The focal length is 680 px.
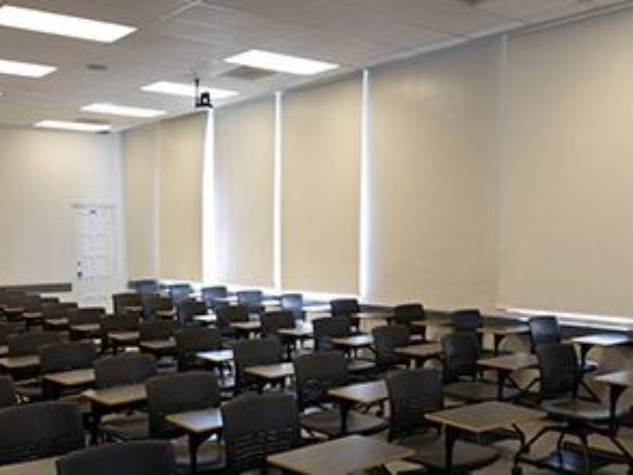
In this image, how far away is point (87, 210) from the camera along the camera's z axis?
44.9 ft

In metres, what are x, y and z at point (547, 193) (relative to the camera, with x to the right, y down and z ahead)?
(2.35, -0.43, 6.98)

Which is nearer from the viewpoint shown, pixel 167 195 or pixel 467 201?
pixel 467 201

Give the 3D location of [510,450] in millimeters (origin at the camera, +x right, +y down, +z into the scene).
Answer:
(1610, 1771, 5488)

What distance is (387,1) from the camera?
6106 mm

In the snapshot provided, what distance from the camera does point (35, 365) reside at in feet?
18.8

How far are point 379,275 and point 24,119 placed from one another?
7364mm

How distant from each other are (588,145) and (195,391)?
181 inches

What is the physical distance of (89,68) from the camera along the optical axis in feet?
27.5

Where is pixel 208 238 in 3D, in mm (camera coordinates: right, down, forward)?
(-1868, 52, 11818)

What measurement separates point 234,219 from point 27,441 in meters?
7.85

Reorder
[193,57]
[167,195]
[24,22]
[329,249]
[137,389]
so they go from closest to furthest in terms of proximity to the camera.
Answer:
1. [137,389]
2. [24,22]
3. [193,57]
4. [329,249]
5. [167,195]

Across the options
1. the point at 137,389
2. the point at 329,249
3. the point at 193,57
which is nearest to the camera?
the point at 137,389

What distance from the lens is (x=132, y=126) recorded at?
44.0 ft

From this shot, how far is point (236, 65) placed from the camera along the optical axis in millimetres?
8409

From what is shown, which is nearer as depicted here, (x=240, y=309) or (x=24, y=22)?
(x=24, y=22)

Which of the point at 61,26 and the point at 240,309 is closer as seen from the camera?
the point at 61,26

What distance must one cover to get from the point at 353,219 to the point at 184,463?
5554 mm

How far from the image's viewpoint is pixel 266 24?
22.1 ft

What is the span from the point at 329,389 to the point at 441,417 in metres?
1.11

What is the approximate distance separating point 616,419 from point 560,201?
279cm

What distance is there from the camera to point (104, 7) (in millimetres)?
6166

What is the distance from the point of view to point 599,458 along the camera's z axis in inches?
199
